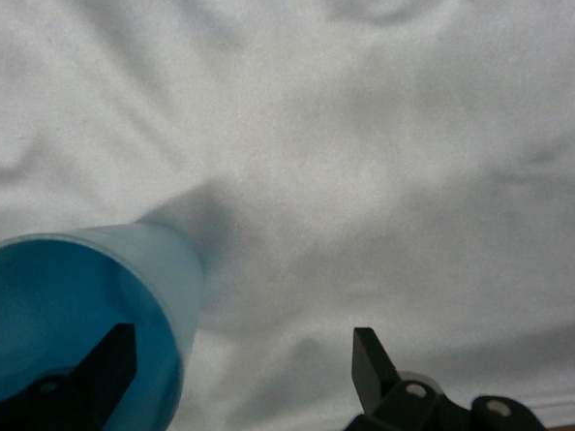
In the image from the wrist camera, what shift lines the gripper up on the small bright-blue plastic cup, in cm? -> 8.3 cm left, 2.4 cm up
